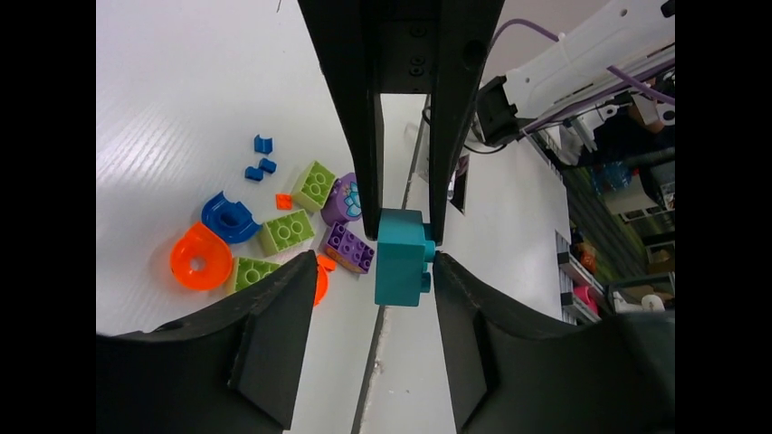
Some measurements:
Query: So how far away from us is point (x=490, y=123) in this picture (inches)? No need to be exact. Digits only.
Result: 20
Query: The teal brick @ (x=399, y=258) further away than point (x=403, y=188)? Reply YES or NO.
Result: NO
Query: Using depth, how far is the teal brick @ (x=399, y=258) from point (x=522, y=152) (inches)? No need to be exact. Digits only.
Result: 34
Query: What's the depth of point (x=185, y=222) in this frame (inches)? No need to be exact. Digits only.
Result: 12
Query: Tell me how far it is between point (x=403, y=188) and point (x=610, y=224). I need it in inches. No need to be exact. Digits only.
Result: 193
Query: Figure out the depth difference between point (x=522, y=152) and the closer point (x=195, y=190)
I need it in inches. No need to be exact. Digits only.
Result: 23
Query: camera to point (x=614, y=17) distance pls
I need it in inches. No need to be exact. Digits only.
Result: 15
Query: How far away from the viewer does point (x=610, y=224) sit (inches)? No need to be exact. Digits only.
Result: 178
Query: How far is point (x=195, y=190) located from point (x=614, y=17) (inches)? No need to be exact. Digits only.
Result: 18
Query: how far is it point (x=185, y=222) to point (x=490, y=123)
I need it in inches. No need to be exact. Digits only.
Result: 16
